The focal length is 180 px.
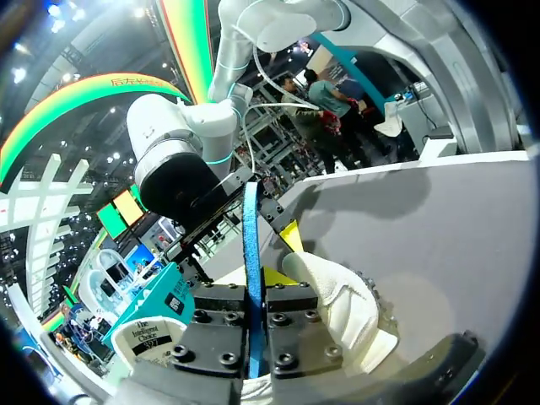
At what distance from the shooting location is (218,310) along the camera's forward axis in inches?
2.71

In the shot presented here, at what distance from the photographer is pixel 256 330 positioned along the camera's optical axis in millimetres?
76

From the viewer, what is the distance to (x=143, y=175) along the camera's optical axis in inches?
4.74

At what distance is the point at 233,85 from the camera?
485 mm

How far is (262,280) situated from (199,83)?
18.166 feet

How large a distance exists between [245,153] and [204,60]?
349.5 centimetres

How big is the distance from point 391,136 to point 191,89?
16.498 feet

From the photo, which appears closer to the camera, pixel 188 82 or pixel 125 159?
pixel 188 82

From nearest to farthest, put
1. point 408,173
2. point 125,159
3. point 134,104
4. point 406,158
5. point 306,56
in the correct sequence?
1. point 134,104
2. point 408,173
3. point 406,158
4. point 306,56
5. point 125,159

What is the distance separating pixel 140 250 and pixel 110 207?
2.020 m

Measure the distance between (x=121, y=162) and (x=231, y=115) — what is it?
6.579 meters

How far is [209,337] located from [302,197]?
2.080 feet

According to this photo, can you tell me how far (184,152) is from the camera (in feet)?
0.433

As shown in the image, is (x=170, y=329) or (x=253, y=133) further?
(x=253, y=133)

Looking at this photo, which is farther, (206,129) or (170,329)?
(206,129)

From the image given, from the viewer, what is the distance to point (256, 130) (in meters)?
2.177

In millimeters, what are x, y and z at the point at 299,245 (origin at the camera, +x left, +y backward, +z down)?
(-31, -152, 38)

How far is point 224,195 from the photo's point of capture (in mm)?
176

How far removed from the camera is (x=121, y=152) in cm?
434.8

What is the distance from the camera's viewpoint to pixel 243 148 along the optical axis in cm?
226.3

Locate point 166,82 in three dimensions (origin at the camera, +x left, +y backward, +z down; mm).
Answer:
(2849, -3772, -3503)

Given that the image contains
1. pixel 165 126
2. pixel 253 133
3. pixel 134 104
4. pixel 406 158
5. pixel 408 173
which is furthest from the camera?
pixel 253 133

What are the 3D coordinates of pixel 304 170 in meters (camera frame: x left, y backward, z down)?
(-0.592, -2.579, -0.462)
